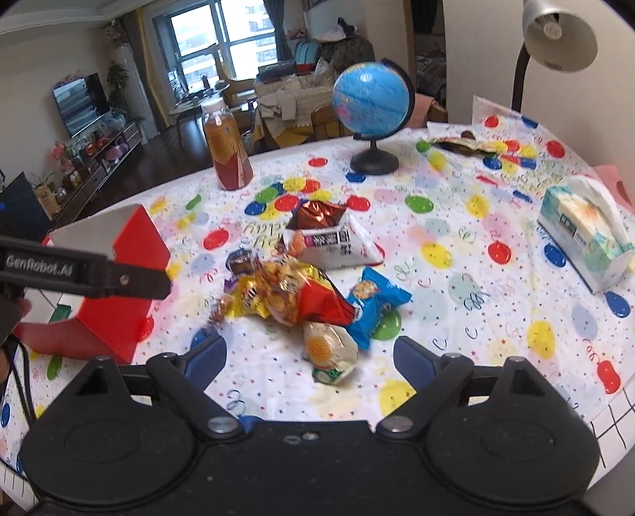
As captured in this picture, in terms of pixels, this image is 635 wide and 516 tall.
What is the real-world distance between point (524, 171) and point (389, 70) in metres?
0.326

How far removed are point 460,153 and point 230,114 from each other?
474 mm

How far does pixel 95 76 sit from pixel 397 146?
444.0 cm

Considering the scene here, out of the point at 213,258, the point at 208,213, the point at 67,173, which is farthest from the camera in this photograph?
the point at 67,173

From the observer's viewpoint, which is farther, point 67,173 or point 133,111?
point 133,111

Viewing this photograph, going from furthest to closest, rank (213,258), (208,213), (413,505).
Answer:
(208,213) → (213,258) → (413,505)

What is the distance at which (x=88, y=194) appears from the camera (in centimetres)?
232.8

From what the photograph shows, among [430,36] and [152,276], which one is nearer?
[152,276]

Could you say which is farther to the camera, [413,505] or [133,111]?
[133,111]

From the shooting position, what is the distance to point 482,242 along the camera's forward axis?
0.365 m

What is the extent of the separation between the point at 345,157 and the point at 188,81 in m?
4.768

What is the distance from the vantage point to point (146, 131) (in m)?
3.743

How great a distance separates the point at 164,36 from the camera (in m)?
3.152

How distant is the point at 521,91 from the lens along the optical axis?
44.1 cm

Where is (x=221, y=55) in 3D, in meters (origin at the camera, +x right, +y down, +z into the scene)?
(-1.422, -3.393, 3.602)

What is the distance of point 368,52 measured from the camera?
1.610m

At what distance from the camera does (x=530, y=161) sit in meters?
0.458

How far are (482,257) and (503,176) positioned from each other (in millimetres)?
244

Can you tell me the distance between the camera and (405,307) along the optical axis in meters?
0.317

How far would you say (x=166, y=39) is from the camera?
3.203 meters

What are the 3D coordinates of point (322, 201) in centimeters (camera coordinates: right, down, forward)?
(1.5, -9.3, 39.2)

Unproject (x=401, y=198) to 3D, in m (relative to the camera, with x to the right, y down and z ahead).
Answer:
(0.145, -0.118, 0.460)

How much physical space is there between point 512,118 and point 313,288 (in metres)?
0.619
